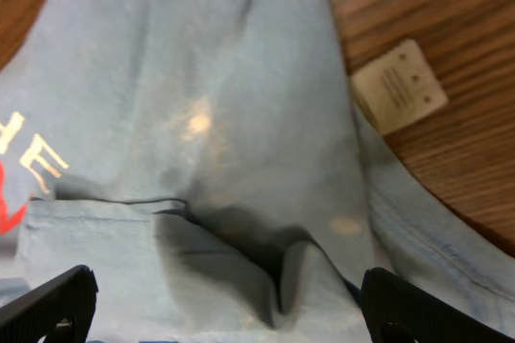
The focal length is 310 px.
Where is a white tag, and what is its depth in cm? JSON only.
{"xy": [399, 91], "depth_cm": 11.3}
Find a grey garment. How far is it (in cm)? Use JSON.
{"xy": [183, 98], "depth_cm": 13.6}
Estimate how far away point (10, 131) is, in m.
0.170
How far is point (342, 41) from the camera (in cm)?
11.2
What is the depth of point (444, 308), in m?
0.066
